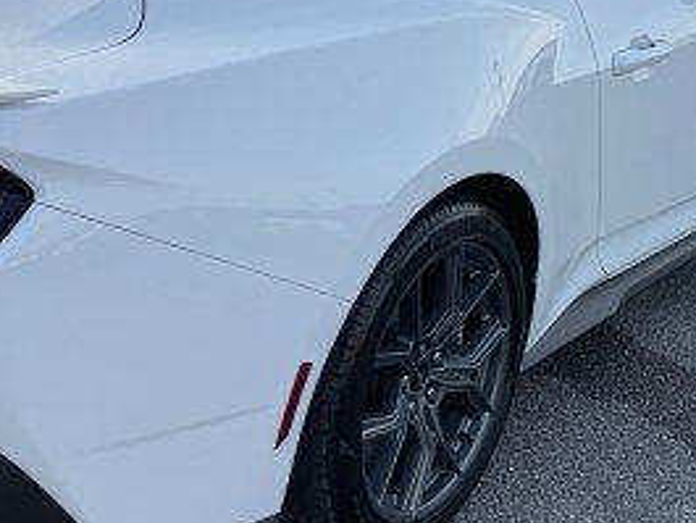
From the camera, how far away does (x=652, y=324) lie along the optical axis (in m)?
4.07

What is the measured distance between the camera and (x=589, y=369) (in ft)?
12.3

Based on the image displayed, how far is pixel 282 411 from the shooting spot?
2.26 m

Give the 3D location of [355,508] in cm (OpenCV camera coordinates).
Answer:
(1, 47, 254)

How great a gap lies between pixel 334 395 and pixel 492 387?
0.65 meters

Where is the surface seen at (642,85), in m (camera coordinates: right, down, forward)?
(0.70, -0.42, 3.20)

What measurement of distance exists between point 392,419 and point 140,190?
0.89 meters

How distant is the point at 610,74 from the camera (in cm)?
305

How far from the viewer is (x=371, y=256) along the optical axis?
92.2 inches

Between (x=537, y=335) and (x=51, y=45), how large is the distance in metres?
1.47

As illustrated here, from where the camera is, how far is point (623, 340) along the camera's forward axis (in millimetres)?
3948

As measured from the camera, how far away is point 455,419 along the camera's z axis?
2892 millimetres

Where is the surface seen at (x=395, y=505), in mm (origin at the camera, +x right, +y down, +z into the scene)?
(93, 496, 2692)

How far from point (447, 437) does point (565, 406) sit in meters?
0.74

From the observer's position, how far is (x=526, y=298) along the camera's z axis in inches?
116

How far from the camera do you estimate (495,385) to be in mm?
2941
